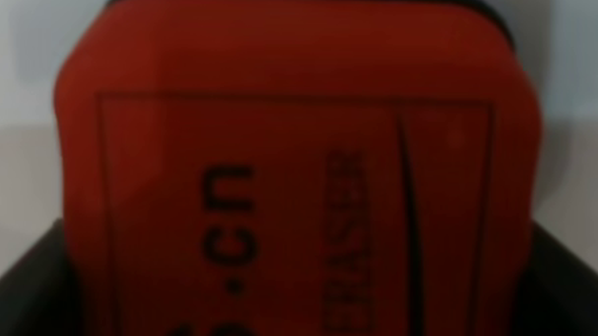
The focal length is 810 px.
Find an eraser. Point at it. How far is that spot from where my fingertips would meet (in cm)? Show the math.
Where the fingertips would meet: pixel (285, 254), depth: about 12.0 cm
Eraser: pixel (299, 170), depth: about 9.4 cm
Ahead = object depth - fingertip depth = 9.4 - 12.0 = -2.6 cm
Right of the fingertips: about 0.1 cm
Down from the fingertips: about -1.6 cm
Straight-line distance = sqrt(ahead^2 + right^2 + down^2) = sqrt((-2.6)^2 + 0.1^2 + (-1.6)^2) = 3.1 cm
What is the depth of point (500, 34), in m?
0.100
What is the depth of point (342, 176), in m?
0.094
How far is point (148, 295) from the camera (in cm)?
10.0
